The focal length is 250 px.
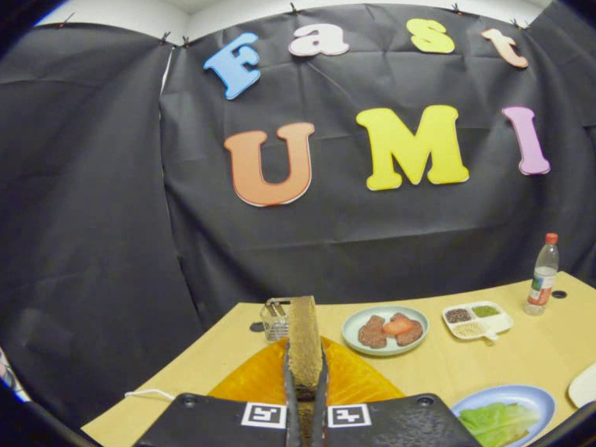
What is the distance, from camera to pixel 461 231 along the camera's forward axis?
0.709 metres

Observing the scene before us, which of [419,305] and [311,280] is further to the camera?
[311,280]

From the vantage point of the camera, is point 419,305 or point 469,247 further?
point 469,247

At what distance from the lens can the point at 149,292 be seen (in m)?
0.684

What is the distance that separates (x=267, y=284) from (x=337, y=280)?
9.53 inches

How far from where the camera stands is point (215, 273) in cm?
87.4

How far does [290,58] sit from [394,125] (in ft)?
1.656

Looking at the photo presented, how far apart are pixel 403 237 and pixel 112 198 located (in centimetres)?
92.2

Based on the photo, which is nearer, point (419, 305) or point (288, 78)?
point (419, 305)

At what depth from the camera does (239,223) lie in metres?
0.846

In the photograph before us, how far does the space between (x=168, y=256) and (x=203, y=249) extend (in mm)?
137

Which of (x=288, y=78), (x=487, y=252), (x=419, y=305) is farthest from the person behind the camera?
(x=288, y=78)

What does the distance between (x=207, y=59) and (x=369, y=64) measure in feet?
2.217

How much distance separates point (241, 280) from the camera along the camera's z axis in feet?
2.899

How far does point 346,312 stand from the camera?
64.6 cm

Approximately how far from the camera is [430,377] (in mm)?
323

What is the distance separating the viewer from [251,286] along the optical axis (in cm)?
87.9

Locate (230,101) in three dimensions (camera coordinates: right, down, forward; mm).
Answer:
(-263, -527, 826)

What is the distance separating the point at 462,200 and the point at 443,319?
454 millimetres

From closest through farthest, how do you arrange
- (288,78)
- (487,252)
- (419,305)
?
(419,305), (487,252), (288,78)

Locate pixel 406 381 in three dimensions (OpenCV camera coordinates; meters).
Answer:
(0.188, 0.326, 0.330)

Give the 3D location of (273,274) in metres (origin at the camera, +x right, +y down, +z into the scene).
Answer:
(-0.085, 0.201, 0.850)

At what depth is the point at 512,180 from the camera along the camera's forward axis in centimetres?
62.4
